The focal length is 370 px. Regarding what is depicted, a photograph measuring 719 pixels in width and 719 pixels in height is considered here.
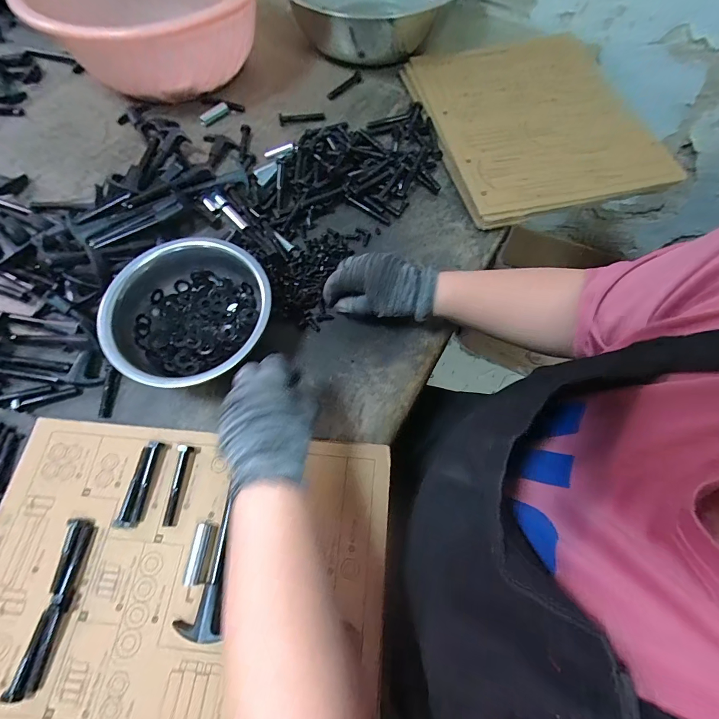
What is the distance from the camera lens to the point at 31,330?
0.458 meters

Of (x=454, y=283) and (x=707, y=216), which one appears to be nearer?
(x=454, y=283)

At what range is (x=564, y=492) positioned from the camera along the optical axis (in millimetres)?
210

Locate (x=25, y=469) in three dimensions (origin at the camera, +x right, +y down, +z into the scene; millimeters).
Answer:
(-340, 112, 374)

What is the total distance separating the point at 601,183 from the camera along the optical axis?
20.64 inches

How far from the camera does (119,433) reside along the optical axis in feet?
1.283

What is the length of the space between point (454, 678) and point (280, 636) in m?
0.098

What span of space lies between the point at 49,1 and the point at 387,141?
61.6 cm

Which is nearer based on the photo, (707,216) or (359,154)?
(359,154)

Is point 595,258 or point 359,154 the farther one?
point 595,258

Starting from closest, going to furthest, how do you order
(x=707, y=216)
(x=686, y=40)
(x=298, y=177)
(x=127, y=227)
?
(x=127, y=227) < (x=298, y=177) < (x=686, y=40) < (x=707, y=216)

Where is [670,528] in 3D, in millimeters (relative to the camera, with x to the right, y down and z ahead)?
(136, 74, 160)

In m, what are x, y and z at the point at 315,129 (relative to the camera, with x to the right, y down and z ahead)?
(-0.075, -0.390, 0.622)

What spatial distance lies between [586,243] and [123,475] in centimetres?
124.0

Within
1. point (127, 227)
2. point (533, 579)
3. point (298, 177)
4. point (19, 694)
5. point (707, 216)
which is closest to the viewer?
point (533, 579)

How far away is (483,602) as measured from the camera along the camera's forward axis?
0.190m

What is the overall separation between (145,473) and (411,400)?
0.286 meters

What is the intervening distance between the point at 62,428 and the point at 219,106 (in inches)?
22.38

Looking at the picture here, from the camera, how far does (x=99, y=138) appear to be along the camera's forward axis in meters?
0.605

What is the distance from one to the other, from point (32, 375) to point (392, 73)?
751 mm

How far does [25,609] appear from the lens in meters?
0.327

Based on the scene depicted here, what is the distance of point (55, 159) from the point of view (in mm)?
590

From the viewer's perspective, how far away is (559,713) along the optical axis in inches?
5.49
